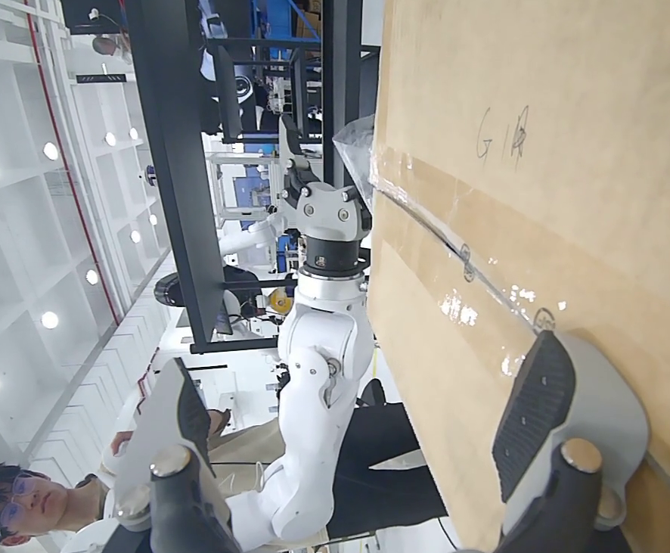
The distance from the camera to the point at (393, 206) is 25.8cm.
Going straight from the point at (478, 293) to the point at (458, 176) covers 5.5cm.
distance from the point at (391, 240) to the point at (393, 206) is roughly 2.5cm
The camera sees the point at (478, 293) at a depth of 15.8cm.
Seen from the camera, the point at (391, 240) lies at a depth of 26.7cm.
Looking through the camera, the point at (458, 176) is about 16.9cm away.
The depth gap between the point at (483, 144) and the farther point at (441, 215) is 4.1cm.
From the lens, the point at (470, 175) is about 15.9cm away.
